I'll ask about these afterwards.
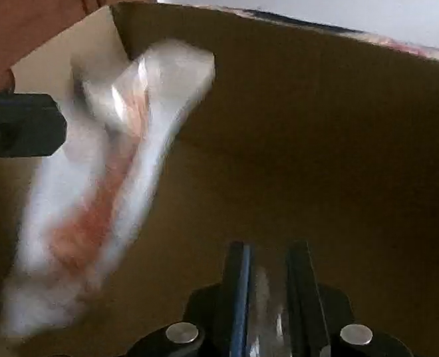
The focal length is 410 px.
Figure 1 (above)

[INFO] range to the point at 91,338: 23.3cm
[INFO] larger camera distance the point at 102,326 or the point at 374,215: the point at 374,215
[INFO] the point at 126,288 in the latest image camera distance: 25.8cm
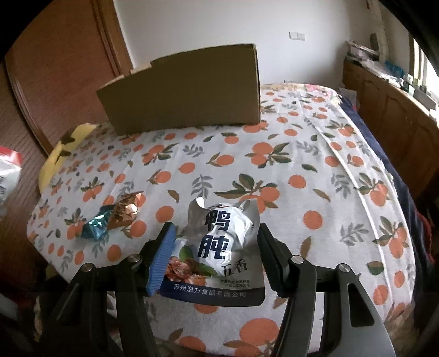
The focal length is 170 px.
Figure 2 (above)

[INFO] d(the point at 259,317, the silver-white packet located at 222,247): 6.6cm
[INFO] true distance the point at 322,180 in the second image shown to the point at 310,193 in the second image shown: 2.7cm
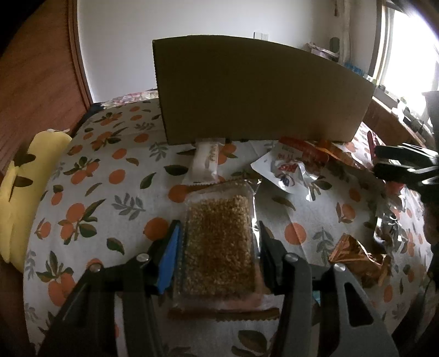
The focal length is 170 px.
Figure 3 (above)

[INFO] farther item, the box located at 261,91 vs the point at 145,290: the box located at 261,91
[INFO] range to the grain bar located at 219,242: 9.6cm
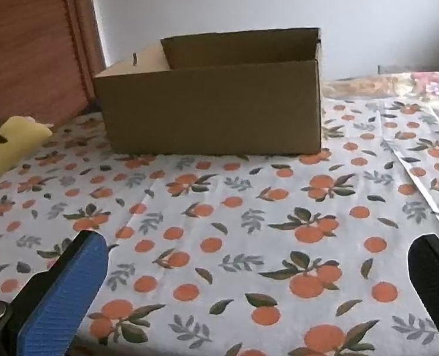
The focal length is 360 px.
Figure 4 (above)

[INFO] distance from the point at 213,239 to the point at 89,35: 121.8cm
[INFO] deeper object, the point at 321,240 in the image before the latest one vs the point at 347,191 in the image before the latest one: the point at 347,191 in the image before the latest one
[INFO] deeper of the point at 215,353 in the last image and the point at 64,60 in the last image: the point at 64,60 in the last image
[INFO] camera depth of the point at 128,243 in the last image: 35.5cm
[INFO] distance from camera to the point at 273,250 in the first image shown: 26.8cm
